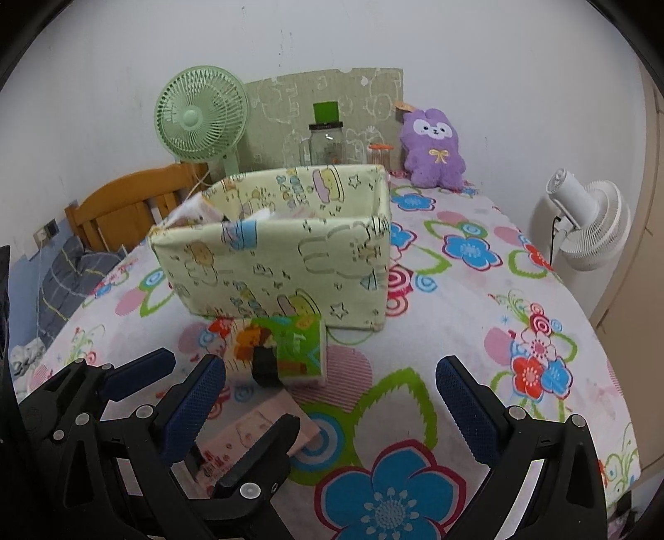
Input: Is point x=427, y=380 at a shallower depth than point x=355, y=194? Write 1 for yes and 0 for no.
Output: 1
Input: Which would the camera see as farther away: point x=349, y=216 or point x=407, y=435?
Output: point x=349, y=216
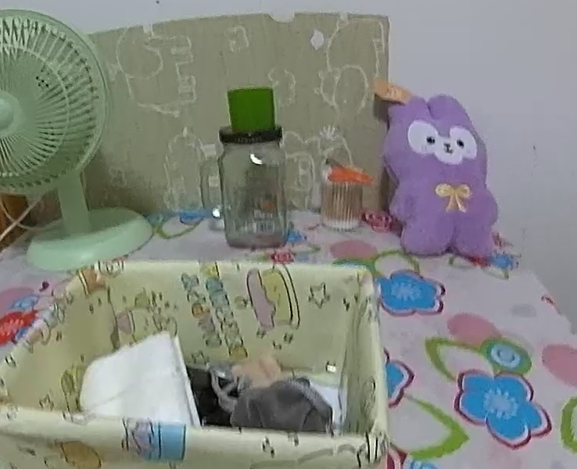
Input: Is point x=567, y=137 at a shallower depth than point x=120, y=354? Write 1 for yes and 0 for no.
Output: 0
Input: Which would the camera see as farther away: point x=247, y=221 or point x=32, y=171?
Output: point x=247, y=221
